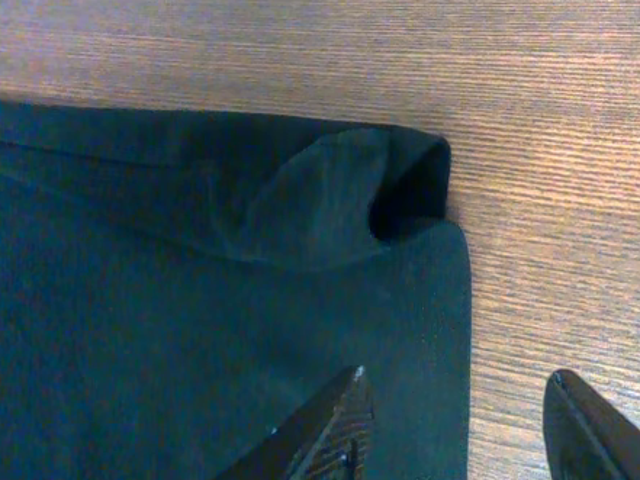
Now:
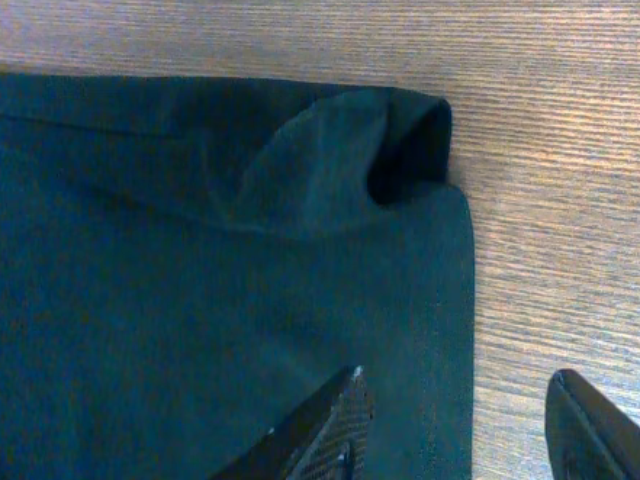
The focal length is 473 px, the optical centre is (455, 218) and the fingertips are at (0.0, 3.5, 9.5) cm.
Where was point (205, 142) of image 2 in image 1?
[211, 174]
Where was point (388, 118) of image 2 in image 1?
[389, 155]
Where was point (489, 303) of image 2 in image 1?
[485, 335]
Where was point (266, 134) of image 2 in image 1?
[271, 168]
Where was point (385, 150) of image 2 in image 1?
[386, 185]
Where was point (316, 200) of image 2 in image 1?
[319, 233]
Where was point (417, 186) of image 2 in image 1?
[416, 221]
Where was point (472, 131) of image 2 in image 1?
[470, 168]
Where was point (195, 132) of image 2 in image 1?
[201, 164]
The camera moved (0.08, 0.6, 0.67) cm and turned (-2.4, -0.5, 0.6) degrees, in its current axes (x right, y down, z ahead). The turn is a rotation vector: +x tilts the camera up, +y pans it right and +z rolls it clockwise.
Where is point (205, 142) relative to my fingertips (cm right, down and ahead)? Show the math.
Same point in image 1: (211, 174)
Lens distortion: small
Without the rotation = (211, 174) rotated by (2.4, 0.5, -0.6) degrees = (215, 157)
Disparity in y = 157 - 142 = 15 px
Pixels from centre = 157 - 218 = -61 px
Depth = (focal length * move down - pixels from centre * move ahead) / disparity = (473 * 0.6 - (-61) * 0.67) / 15 = (283.8 - (-40.87)) / 15 = 324.67 / 15 = 21.6 cm
Right of the camera = (x - centre x) * depth / focal length = (205 - 455) * 21.6 / 473 = -11.4 cm
Down from the camera = (y - centre y) * depth / focal length = (142 - 218) * 21.6 / 473 = -3.5 cm
Offset = (right, down, depth) - fingertips = (-11.4, -3.5, 21.6) - (0.0, 3.5, 9.5) = (-11.4, -7.0, 12.1) cm
Between the fingers? no
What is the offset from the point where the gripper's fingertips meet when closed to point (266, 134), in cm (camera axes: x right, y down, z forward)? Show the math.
Same point in image 1: (271, 168)
Lens distortion: small
Without the rotation = (271, 168) rotated by (2.4, 0.5, -0.6) degrees = (274, 150)
Disparity in y = 150 - 134 = 16 px
Pixels from centre = 150 - 218 = -68 px
Depth = (focal length * move down - pixels from centre * move ahead) / disparity = (473 * 0.6 - (-68) * 0.67) / 16 = (283.8 - (-45.56)) / 16 = 329.36 / 16 = 20.6 cm
Right of the camera = (x - centre x) * depth / focal length = (266 - 455) * 20.6 / 473 = -8.2 cm
Down from the camera = (y - centre y) * depth / focal length = (134 - 218) * 20.6 / 473 = -3.7 cm
Offset = (right, down, depth) - fingertips = (-8.2, -3.7, 20.6) - (0.0, 3.5, 9.5) = (-8.2, -7.2, 11.1) cm
Between the fingers? no
